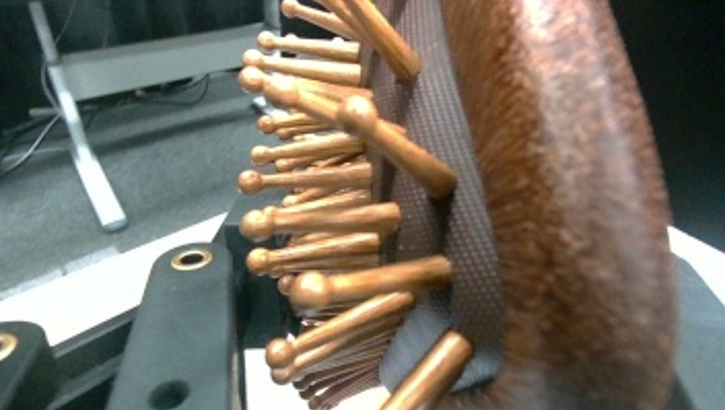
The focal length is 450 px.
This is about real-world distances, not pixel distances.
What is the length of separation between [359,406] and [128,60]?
1.534 metres

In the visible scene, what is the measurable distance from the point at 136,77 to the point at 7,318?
53.98 inches

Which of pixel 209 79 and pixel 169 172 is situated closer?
pixel 169 172

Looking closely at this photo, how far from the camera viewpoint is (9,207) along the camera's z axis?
1.391 metres

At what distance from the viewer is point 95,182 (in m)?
1.444

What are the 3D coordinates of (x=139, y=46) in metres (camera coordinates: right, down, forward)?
(-0.752, -0.534, 1.499)

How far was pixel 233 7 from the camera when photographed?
6.192ft

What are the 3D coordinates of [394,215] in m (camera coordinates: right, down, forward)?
(0.006, 0.002, 0.078)

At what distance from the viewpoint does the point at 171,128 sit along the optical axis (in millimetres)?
1820

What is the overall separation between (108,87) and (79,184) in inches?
13.42

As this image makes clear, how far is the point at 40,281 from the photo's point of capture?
46.78 inches

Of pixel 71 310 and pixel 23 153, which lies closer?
pixel 71 310

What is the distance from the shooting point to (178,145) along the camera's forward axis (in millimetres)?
1730

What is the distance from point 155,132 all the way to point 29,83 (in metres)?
0.450

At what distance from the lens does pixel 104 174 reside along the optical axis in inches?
61.33

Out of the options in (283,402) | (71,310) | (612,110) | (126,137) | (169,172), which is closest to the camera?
(612,110)

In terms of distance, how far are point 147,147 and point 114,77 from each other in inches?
11.58

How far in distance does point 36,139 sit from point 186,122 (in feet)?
1.773

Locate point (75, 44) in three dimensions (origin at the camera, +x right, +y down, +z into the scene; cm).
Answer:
(-104.6, -58.5, 162.0)

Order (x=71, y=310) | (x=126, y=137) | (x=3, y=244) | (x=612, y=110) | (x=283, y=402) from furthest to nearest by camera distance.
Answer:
(x=126, y=137) > (x=3, y=244) > (x=71, y=310) > (x=283, y=402) > (x=612, y=110)

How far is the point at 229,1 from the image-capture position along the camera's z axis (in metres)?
1.863

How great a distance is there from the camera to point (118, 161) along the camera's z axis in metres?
1.619

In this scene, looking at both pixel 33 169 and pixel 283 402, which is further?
pixel 33 169
